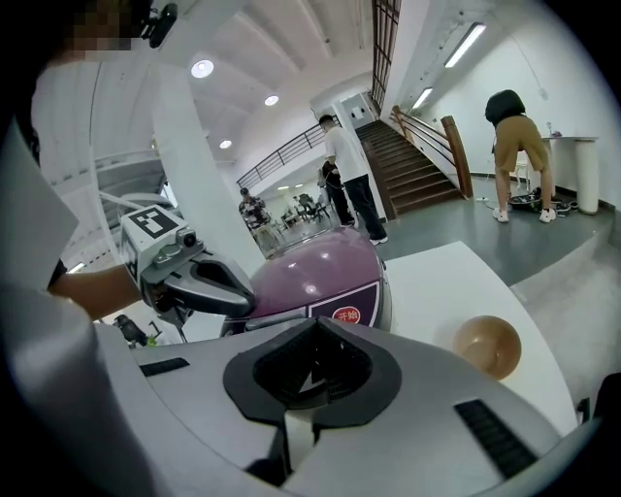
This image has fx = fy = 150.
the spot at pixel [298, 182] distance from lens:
6.48 meters
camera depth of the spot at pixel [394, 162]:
2.84 meters
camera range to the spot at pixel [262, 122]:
5.27 meters
